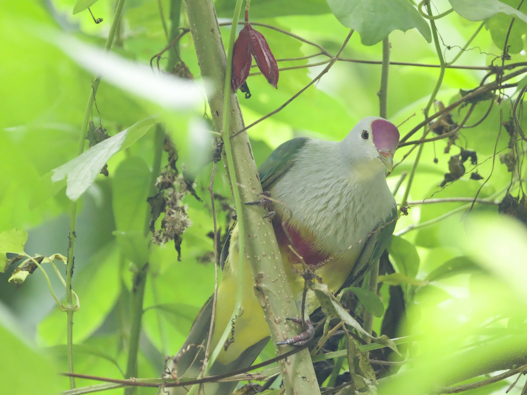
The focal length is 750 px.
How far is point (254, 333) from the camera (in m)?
0.575
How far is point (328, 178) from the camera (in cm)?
52.6
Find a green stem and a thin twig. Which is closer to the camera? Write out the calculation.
Green stem: pixel (384, 79), depth ≈ 51.9 cm
Thin twig: pixel (215, 267), depth ≈ 43.1 cm
Comparison: 43.1 < 51.9
Closer to the camera: thin twig
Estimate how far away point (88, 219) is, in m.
0.625
